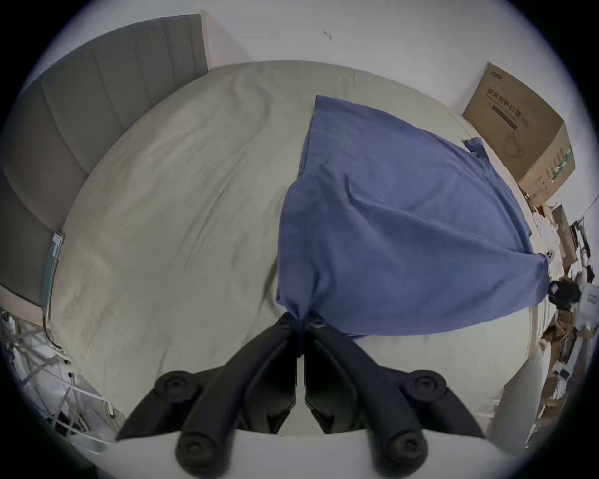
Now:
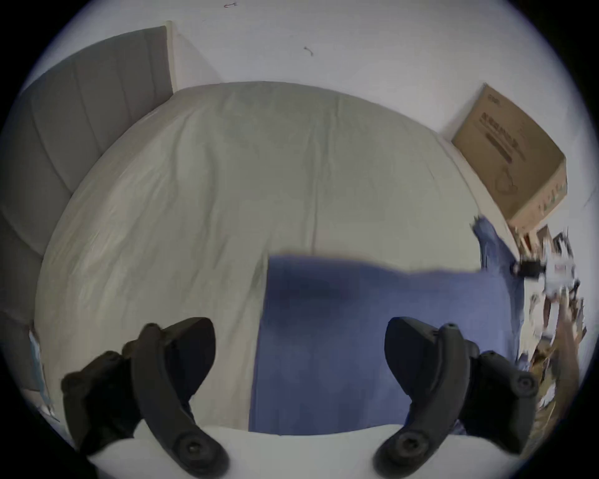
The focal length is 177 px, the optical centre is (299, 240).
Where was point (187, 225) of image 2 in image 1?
[249, 118]
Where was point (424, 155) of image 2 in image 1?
[427, 111]
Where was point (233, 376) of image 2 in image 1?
[278, 178]
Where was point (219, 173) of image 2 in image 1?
[269, 101]
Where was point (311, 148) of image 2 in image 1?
[332, 94]
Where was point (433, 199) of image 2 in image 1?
[431, 131]
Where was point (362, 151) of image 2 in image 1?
[371, 98]
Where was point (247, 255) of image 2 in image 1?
[293, 127]
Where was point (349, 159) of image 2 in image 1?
[360, 100]
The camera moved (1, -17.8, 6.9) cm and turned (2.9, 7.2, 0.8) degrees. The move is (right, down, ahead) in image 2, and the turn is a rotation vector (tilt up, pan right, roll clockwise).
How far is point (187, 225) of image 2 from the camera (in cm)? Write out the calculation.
Same point in image 1: (249, 118)
Lens distortion: too large to triangulate
Depth by eye ≈ 18.0 cm
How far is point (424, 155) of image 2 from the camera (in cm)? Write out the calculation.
Same point in image 1: (427, 111)
Lens distortion: too large to triangulate
Depth by eye ≈ 40.1 cm
